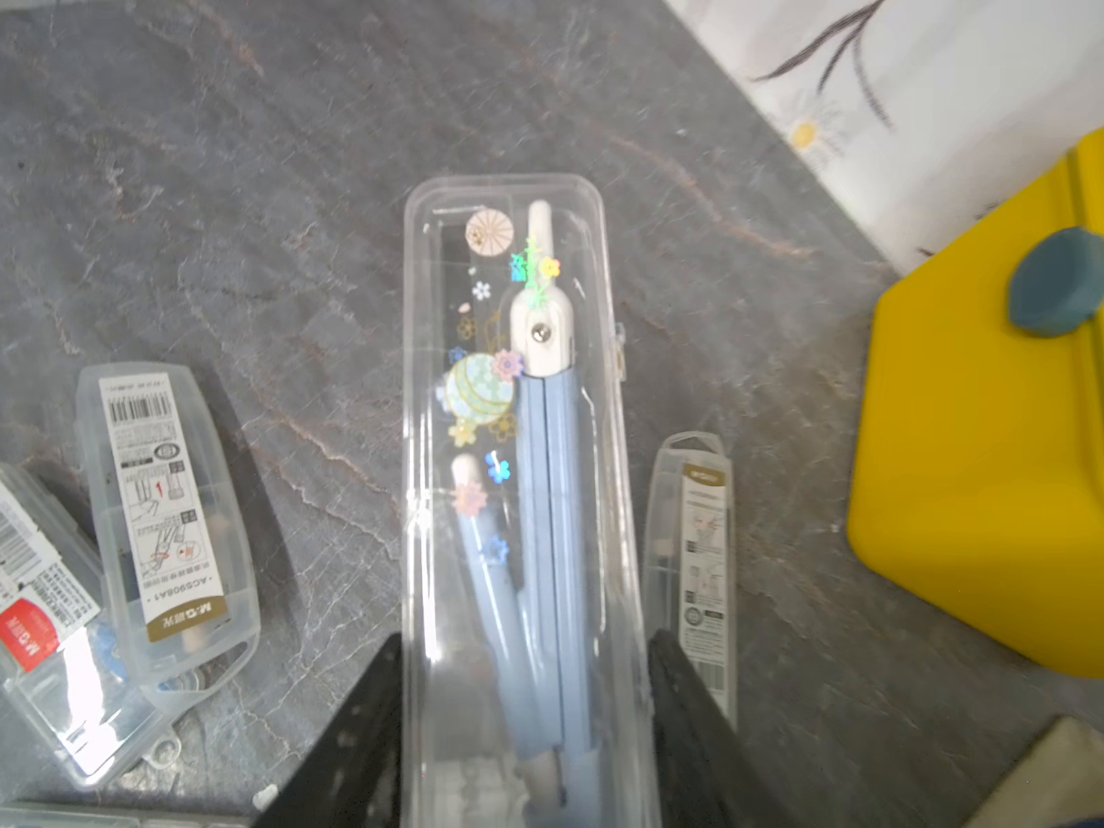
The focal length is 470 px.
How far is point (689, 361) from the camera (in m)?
0.31
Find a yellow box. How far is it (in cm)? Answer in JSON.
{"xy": [1013, 498], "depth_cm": 19.8}
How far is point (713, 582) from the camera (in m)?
0.23
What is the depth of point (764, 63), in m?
0.43
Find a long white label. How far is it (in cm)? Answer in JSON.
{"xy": [176, 567], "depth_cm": 18.5}
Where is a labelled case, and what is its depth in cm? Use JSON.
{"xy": [525, 662], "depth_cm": 9.5}
